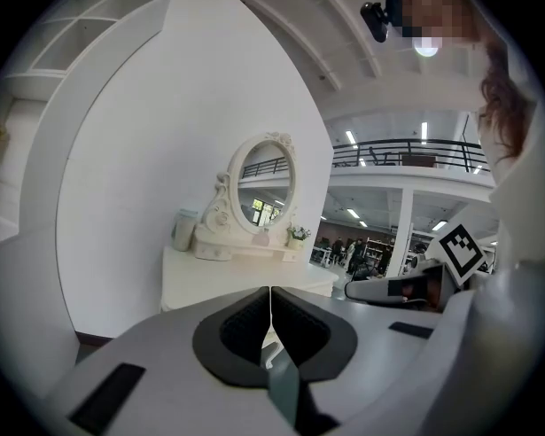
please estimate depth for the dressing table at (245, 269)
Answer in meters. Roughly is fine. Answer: 0.57 m.
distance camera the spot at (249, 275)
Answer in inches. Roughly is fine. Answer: 21 in.
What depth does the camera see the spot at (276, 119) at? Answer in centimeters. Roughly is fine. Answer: 84 cm.
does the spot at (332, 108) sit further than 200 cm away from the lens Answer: Yes.
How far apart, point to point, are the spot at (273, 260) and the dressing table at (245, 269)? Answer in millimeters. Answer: 297 mm.
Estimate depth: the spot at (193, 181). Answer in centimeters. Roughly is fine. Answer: 58 cm.
